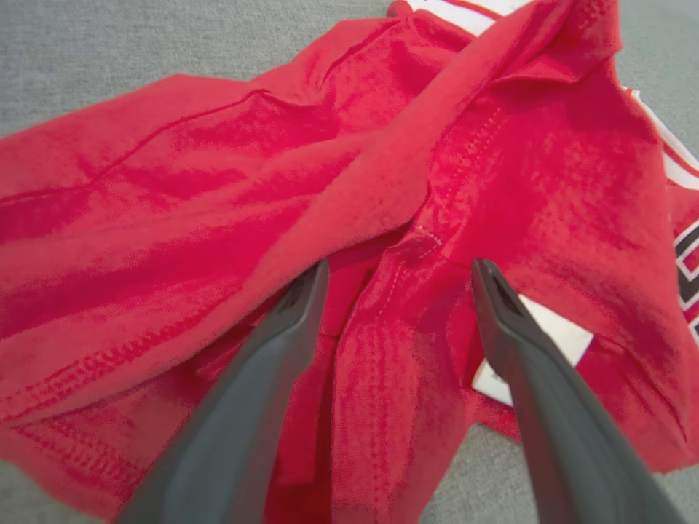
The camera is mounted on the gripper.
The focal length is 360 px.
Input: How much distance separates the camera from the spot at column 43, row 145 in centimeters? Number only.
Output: 10.9
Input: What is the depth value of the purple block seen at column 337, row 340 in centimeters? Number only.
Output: not in the image
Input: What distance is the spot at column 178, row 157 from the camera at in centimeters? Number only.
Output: 12.0
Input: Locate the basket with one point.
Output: not in the image
